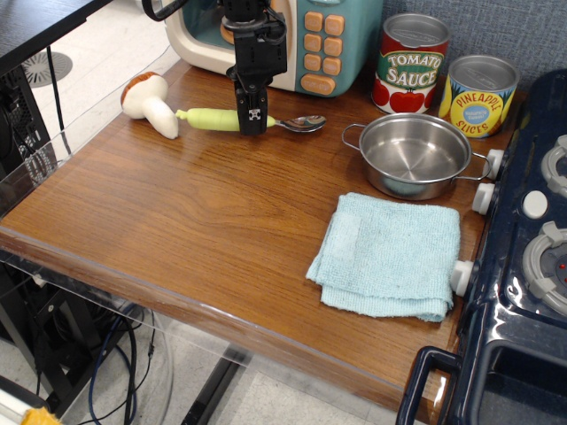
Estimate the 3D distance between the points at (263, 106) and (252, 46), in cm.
5.6
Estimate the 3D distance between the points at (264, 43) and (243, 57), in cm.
2.3
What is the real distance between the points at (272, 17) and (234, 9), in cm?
3.8
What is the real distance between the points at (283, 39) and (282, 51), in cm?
1.2
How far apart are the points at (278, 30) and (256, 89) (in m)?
0.057
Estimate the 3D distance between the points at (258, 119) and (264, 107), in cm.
2.1
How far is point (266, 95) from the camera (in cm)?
49.8
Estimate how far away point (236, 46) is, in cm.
48.0
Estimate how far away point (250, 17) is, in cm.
46.5
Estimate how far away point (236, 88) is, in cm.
53.7
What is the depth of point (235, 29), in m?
0.466
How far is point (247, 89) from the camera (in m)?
0.472
